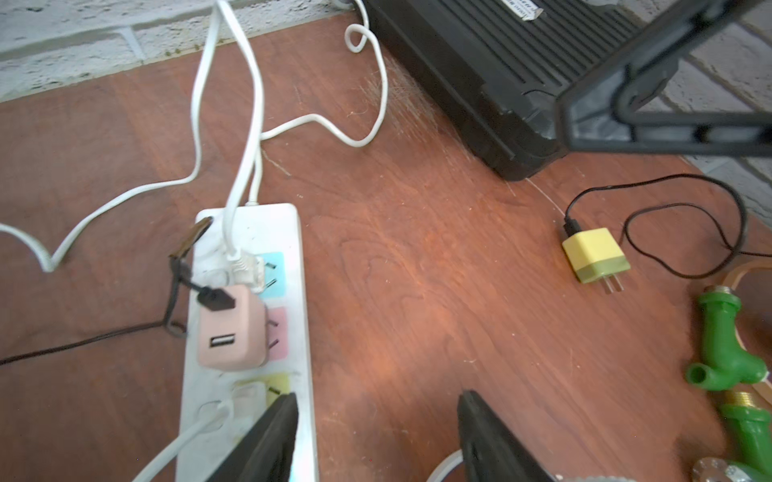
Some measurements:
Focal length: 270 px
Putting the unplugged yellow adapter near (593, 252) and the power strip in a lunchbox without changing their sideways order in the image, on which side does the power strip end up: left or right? left
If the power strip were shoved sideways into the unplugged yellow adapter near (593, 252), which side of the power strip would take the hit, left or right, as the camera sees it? right
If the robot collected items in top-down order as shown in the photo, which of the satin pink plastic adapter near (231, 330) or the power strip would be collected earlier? the power strip
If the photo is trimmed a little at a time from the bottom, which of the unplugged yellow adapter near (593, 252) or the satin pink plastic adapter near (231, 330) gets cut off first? the satin pink plastic adapter
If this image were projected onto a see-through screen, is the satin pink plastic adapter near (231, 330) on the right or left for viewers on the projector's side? left
